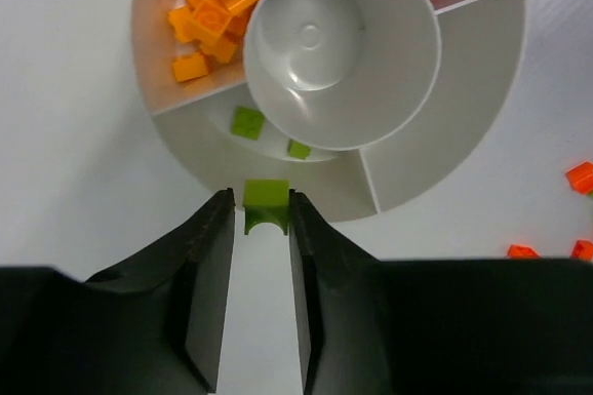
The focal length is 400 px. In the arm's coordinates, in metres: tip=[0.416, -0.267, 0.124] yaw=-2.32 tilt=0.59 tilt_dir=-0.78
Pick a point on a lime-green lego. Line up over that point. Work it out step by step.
Lime-green lego: at (247, 120)
Going straight down, the gripper lands at: (259, 199)
Gap right in the image ≈ -0.008 m
Gap up in the image ≈ 0.012 m
Image right, in the arm's axes = (cos(yaw), sin(yaw)) = (cos(-2.32), sin(-2.32)) = (-0.681, -0.732)
Image up, in the arm's axes = (-sin(yaw), cos(yaw)) = (0.732, -0.681)
Move = gap right · image right + gap up · image up = -0.008 · (-0.681, -0.732) + 0.012 · (0.732, -0.681) = (0.014, -0.002) m
Goal = tip + move = (0.416, -0.267) + (0.014, -0.002) = (0.430, -0.269) m
Length of the move = √(0.014² + (-0.002)²) = 0.014 m
Lined up before the move (within 0.02 m)? 0.014 < 0.02, so yes
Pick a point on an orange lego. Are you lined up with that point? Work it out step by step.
Orange lego: at (583, 179)
Going straight down, the gripper lands at: (259, 199)
Gap right in the image ≈ 0.217 m
Gap up in the image ≈ -0.038 m (measured in the arm's xy plane; from this camera angle, the point appears above the landing spot)
Image right, in the arm's axes = (cos(yaw), sin(yaw)) = (cos(-2.32), sin(-2.32)) = (-0.681, -0.732)
Image up, in the arm's axes = (-sin(yaw), cos(yaw)) = (0.732, -0.681)
Move = gap right · image right + gap up · image up = 0.217 · (-0.681, -0.732) + (-0.038) · (0.732, -0.681) = (-0.176, -0.133) m
Goal = tip + move = (0.416, -0.267) + (-0.176, -0.133) = (0.240, -0.400) m
Length of the move = √((-0.176)² + (-0.133)²) = 0.221 m
Lined up (within 0.02 m)? 0.221 ≥ 0.02, so no
